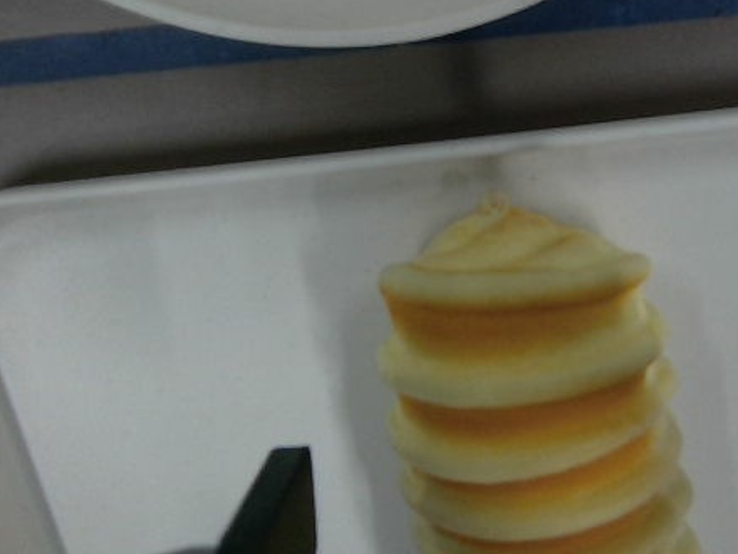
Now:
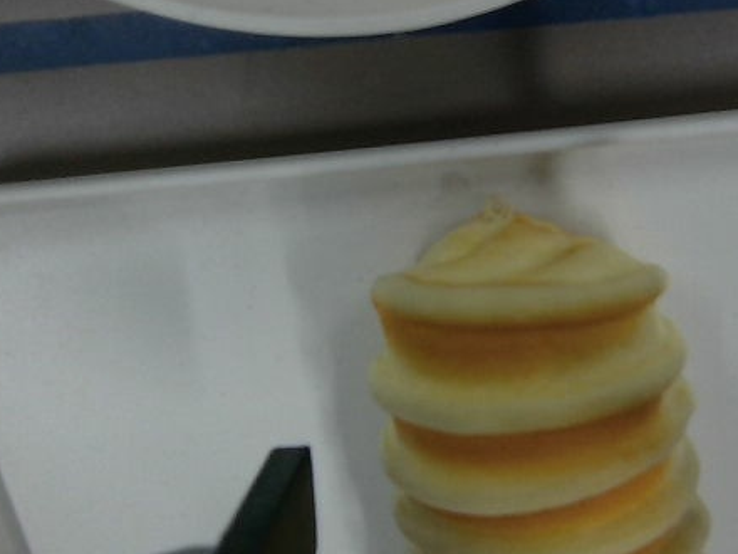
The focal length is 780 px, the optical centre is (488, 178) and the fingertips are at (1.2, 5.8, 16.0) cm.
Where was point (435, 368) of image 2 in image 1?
[438, 348]
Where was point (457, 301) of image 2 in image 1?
[457, 287]
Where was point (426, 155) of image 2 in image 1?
[428, 154]
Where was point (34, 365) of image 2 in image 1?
[64, 353]
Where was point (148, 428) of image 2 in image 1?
[170, 412]
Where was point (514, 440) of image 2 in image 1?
[510, 412]
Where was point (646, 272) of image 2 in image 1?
[630, 260]
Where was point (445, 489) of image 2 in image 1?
[447, 459]
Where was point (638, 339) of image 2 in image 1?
[623, 320]
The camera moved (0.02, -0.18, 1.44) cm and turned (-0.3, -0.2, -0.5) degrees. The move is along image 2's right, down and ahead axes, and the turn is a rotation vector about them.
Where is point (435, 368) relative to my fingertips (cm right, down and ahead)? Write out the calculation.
Match in image 1: (438, 348)
Lens distortion: small
With the camera's turn undone = (438, 348) rotated by (0.3, 0.2, 0.5) degrees = (439, 343)
Parallax in y = 343 − 368 = -25 px
Pixels from centre = 343 − 178 = 165 px
Depth = (focal length × move down − pixels from centre × move ahead) / parallax = (780 × (-0.18) − 165 × 1.44) / (-25) = (-140.4 − 237.6) / (-25) = -378 / (-25) = 15.1 cm
Right of the camera = (x − centre x) × depth / focal length = (435 − 488) × 15.1 / 780 = -1.0 cm
Down from the camera = (y − centre y) × depth / focal length = (368 − 178) × 15.1 / 780 = 3.7 cm
Offset = (right, down, depth) − fingertips = (-1.0, 3.7, 15.1) − (1.2, 5.8, 16.0) = (-2.2, -2.1, -0.9) cm
Between the fingers? no
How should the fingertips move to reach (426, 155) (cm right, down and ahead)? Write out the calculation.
Match in image 1: (428, 154)
Lens distortion: small
With the camera's turn undone = (428, 154) rotated by (0.3, 0.2, 0.5) degrees = (431, 149)
Parallax in y = 149 − 155 = -6 px, too small to triangulate
Estimated depth ≈ 16.0 cm
Right of the camera = (x − centre x) × depth / focal length = (426 − 488) × 16.0 / 780 = -1.3 cm
Down from the camera = (y − centre y) × depth / focal length = (155 − 178) × 16.0 / 780 = -0.5 cm
Offset = (right, down, depth) − fingertips = (-1.3, -0.5, 16.0) − (1.2, 5.8, 16.0) = (-2.5, -6.3, 0.0) cm
Between the fingers? no
